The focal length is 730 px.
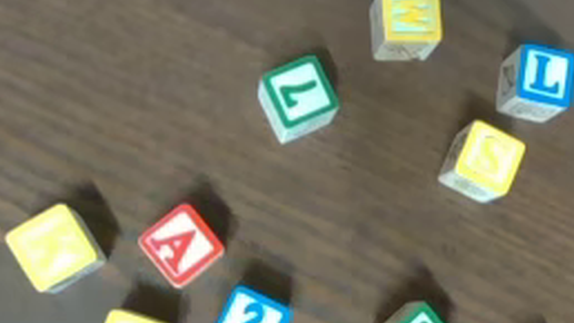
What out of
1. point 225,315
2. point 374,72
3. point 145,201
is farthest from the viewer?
point 374,72

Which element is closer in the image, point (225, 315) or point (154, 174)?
point (225, 315)

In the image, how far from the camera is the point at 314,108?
0.360m

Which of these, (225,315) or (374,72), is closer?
(225,315)

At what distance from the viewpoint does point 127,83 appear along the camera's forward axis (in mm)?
385

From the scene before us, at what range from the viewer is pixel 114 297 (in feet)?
1.190

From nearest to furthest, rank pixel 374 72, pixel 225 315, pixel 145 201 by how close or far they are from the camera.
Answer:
1. pixel 225 315
2. pixel 145 201
3. pixel 374 72

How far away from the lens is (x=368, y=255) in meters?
0.378

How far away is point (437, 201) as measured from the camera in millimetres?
387

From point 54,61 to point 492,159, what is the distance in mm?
227

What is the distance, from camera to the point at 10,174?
1.216 ft

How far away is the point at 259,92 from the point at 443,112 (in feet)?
0.336

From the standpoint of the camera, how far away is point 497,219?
0.388 m

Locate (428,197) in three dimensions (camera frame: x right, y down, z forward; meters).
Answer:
(0.077, 0.019, 0.387)

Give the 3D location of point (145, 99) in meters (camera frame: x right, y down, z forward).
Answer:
(-0.071, -0.031, 0.384)

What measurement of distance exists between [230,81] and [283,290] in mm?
113

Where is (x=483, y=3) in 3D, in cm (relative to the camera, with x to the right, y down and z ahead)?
(11.2, -8.9, 41.2)

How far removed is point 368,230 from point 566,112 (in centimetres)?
13.4

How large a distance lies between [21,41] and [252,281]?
0.167 m

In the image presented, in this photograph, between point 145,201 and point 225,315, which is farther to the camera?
point 145,201

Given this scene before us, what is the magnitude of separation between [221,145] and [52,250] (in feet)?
0.325

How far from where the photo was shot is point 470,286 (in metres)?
0.379

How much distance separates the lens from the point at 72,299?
36.1 cm
